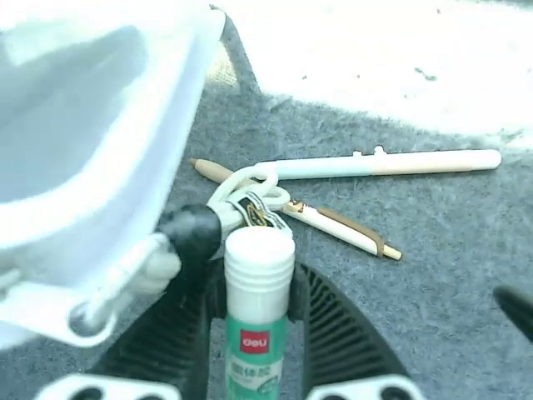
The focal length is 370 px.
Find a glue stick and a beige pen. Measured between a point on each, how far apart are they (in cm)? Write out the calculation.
Glue stick: pixel (260, 252), depth ≈ 11.2 cm
Beige pen: pixel (325, 220), depth ≈ 22.8 cm
Offset across the image ≈ 3.5 cm
Depth offset = 22.8 - 11.2 = 11.6 cm
Distance = sqrt(offset across the image^2 + depth offset^2) = sqrt(3.5^2 + 11.6^2) = 12.1 cm
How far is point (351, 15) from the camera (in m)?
0.220
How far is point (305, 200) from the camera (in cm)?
23.8
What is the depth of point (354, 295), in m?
0.242
